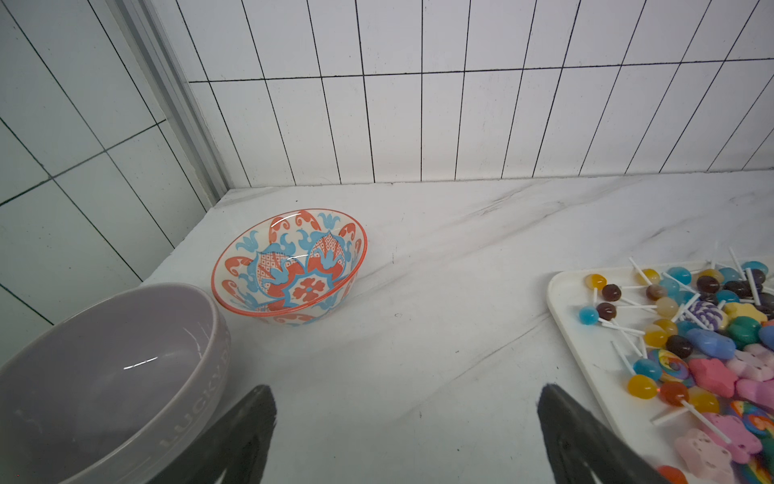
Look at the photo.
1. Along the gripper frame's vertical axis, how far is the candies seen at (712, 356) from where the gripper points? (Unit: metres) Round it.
0.06 m down.
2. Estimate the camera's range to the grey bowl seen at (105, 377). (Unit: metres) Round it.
0.17 m.
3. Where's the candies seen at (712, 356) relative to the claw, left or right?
Right.
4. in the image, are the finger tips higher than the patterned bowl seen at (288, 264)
No.
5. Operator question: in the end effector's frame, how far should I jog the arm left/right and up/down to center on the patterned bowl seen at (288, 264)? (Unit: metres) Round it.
0.11 m to the left, then 0.05 m down.
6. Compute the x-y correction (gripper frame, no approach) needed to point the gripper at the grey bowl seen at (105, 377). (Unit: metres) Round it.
0.18 m to the left, then 0.06 m down.
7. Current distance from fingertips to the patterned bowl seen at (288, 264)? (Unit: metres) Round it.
0.20 m.
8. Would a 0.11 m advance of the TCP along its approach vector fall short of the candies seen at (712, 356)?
No.
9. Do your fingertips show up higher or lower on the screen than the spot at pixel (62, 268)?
Lower.
